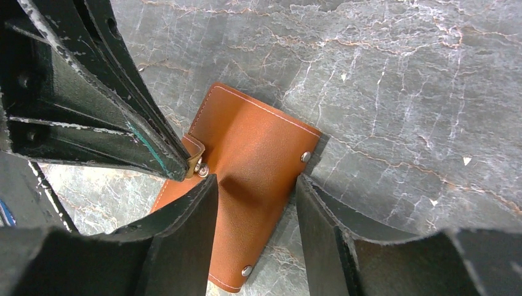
* **the brown card holder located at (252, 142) forward distance from tips along the tool axis (cm):** 1.9
